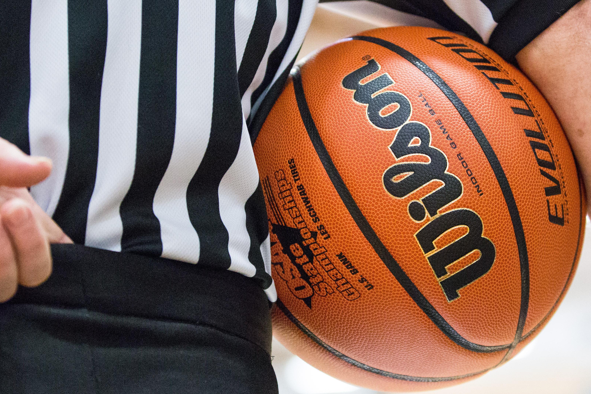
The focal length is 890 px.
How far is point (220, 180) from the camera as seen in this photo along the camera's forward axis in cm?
99

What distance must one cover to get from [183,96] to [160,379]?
11.5 inches

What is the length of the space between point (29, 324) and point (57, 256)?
0.07 meters

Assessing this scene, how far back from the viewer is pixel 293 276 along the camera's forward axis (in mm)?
1186

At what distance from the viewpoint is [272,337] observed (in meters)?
1.19

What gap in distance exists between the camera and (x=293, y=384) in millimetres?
10862

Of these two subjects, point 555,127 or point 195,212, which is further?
point 555,127

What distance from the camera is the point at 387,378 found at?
129 cm

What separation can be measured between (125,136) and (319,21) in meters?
6.17

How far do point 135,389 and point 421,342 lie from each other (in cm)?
47

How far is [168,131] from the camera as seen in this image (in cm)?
94

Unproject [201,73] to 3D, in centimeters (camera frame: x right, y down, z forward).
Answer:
(-10, -13, 97)

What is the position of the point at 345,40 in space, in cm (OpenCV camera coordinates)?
(7, -23, 133)

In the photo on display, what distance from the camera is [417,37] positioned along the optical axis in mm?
1273

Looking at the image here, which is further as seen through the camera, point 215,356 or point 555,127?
point 555,127

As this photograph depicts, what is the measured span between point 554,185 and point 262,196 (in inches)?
16.1

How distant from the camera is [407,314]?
1166 mm

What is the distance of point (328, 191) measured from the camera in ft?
3.87

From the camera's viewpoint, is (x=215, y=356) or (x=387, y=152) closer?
(x=215, y=356)

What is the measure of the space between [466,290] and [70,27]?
1.92 ft

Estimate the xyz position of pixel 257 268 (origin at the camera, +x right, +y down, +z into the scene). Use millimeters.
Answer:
(-42, 79, 991)
